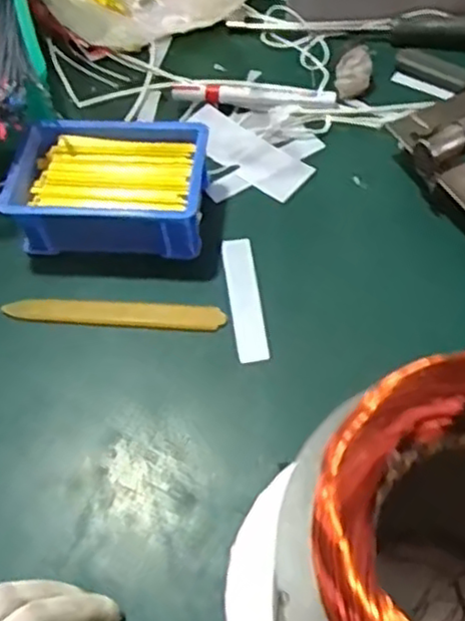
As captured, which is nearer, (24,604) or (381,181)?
(24,604)

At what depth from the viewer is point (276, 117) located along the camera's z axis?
2.044 feet

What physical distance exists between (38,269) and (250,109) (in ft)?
0.779

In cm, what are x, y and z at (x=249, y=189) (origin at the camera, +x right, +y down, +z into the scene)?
(1.4, -10.1, 58.4)

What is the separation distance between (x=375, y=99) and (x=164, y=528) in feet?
1.411

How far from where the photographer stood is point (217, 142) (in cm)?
60.3

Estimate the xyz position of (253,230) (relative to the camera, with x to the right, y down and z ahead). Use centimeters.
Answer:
(1.7, -6.4, 56.1)

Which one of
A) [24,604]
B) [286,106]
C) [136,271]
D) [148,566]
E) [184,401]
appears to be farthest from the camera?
[286,106]

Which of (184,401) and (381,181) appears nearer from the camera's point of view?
(184,401)

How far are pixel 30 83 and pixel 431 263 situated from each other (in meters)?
0.336

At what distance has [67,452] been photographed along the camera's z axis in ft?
1.499

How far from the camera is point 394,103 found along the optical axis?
2.086 feet

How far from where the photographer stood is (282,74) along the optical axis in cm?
66.3

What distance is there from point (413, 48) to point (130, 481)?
47.6 cm

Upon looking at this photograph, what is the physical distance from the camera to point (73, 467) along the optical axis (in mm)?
453

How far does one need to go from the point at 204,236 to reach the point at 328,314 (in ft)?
0.394

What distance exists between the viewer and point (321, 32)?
693mm

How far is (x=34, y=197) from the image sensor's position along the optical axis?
0.543 meters

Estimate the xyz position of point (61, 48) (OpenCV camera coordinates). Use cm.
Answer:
(-17.0, -25.9, 70.6)

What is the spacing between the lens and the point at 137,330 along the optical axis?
51.2 centimetres

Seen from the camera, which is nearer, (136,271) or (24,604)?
(24,604)

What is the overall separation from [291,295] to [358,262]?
2.42 inches

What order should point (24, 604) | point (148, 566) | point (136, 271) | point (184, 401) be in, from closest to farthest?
point (24, 604)
point (148, 566)
point (184, 401)
point (136, 271)
